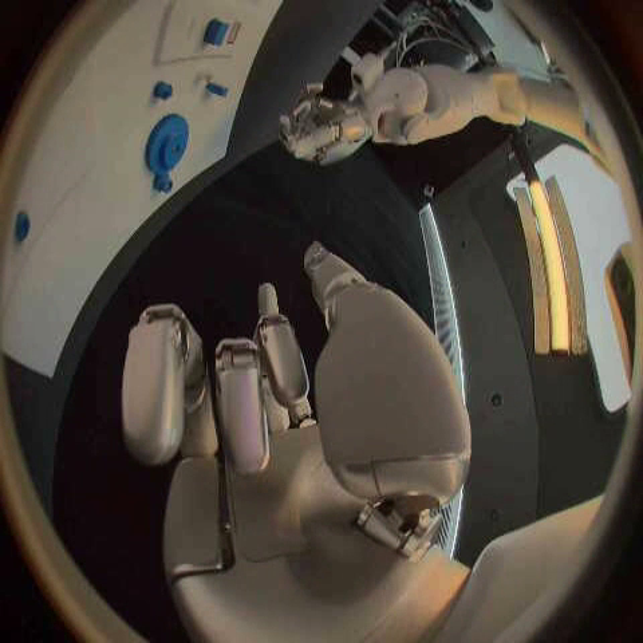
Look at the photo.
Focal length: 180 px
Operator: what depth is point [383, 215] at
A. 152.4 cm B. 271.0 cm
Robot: A.
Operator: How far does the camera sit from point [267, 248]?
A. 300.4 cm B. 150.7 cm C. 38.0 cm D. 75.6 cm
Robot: D.
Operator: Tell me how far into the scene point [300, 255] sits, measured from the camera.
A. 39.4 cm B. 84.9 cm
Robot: B.
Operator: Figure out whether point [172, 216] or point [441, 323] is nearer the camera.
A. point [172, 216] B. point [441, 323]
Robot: A.
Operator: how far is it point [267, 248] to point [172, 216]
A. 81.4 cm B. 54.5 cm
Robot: B.
